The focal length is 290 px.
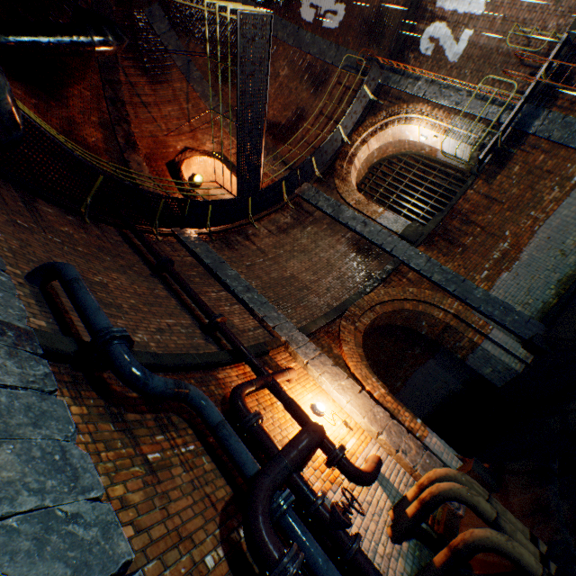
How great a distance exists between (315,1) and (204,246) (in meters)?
11.2

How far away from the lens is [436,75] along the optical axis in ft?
31.0

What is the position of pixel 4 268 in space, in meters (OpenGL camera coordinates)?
(-2.65, 0.18, -2.69)

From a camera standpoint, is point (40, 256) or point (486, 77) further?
point (486, 77)

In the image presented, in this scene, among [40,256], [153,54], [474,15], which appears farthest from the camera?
[153,54]

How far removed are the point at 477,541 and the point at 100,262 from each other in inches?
268

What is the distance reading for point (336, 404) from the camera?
5.78 meters

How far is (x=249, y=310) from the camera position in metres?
7.10

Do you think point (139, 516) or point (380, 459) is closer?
point (139, 516)

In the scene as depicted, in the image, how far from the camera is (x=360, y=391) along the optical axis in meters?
6.16

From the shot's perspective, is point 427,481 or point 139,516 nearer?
point 139,516

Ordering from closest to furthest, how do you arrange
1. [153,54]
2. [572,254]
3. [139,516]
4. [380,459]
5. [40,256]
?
[139,516] < [40,256] < [380,459] < [572,254] < [153,54]

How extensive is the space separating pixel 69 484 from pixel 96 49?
10.2 meters

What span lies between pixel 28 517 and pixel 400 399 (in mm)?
13348

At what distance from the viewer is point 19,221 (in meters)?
4.38

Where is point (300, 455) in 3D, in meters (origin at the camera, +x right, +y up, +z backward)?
(0.11, -1.51, -2.59)

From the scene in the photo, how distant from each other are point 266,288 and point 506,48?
10.5 meters

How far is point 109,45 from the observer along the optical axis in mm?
7641

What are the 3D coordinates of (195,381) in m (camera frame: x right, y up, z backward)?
(-1.34, -1.35, -4.17)

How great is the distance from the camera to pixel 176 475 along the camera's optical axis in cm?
259

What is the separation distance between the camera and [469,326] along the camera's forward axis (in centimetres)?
833

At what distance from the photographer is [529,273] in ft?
28.3

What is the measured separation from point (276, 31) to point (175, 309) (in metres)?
13.0
